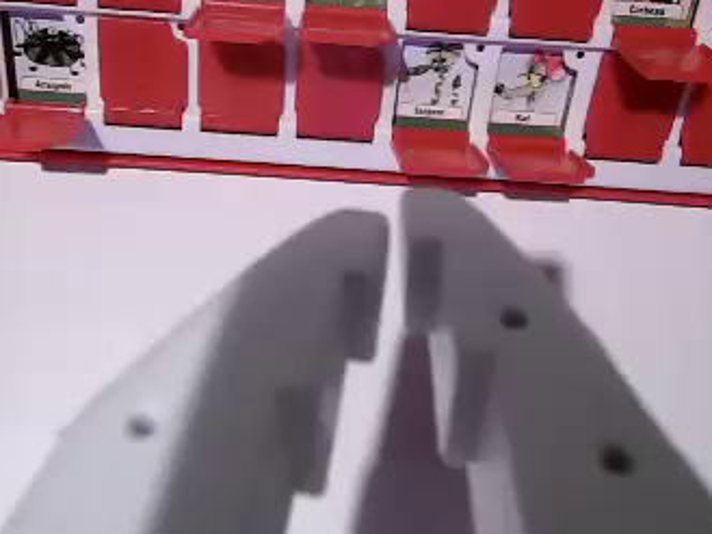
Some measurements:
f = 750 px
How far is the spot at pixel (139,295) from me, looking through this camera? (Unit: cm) Roughly 24.5 centimetres.
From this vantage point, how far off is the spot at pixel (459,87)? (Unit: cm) Depth: 24.0 centimetres.
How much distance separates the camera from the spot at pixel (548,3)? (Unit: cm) Approximately 22.3 centimetres.
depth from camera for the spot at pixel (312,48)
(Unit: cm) Estimated at 22.6 centimetres.
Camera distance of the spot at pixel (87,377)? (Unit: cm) Depth: 23.8 centimetres.
